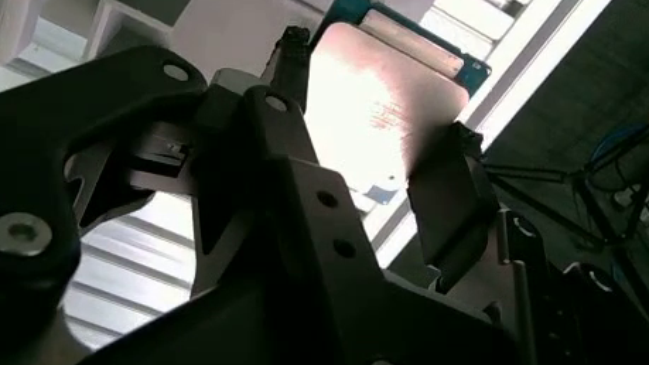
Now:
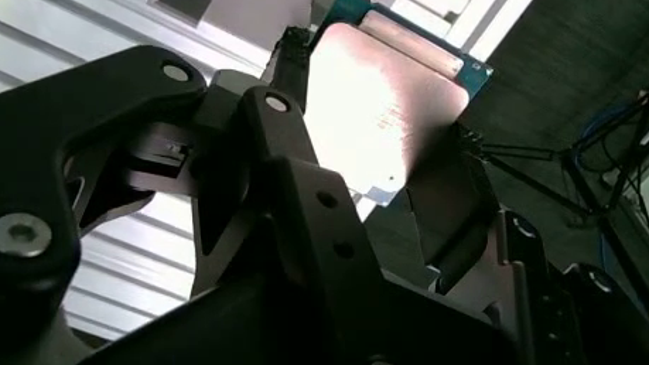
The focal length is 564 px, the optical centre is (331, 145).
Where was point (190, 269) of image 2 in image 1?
hidden
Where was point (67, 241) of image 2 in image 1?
on the gripper
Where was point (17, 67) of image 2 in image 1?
out of view
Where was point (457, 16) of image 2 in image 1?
hidden
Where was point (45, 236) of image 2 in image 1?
on the gripper
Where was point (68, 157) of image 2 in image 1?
on the gripper
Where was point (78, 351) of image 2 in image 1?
on the gripper
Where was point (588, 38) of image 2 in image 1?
[602, 53]
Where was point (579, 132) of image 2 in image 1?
[590, 150]
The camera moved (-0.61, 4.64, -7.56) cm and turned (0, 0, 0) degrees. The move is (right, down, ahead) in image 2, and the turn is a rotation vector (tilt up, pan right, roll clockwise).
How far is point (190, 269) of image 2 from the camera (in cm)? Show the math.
In image 1: hidden, so can't triangulate
Depth ≈ 52.6 cm
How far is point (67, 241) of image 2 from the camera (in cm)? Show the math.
In image 1: it moves with the camera, so can't triangulate
Depth ≈ 6.5 cm
